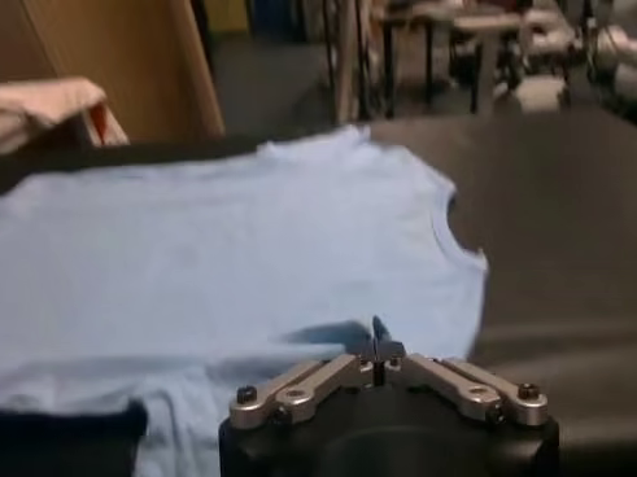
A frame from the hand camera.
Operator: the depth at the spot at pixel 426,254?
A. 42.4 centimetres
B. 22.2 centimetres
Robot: A
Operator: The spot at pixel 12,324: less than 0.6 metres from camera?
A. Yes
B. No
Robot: A
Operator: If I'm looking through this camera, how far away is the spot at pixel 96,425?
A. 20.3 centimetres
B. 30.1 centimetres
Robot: B
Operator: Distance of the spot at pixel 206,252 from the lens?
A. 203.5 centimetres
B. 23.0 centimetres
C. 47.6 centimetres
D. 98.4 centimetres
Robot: C
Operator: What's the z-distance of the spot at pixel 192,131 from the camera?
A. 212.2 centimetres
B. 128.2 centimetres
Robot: A
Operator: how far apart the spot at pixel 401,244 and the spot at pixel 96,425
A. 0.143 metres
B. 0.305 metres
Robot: B
